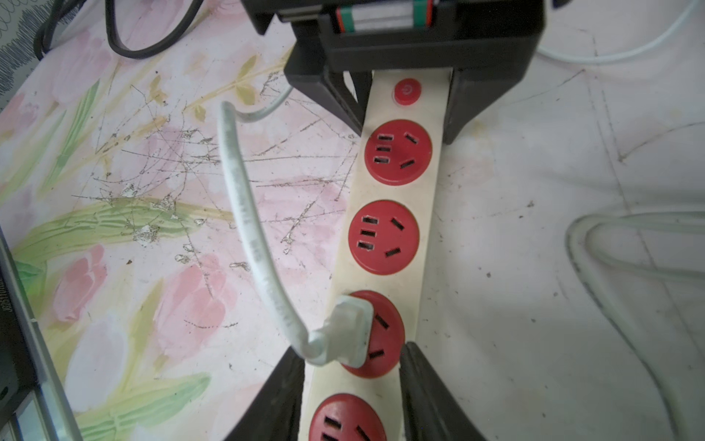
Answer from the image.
How big is the gap between the gripper tips and the small round red switch located at (407, 89), in mm? Roughly is fine. Number only. Answer: 135
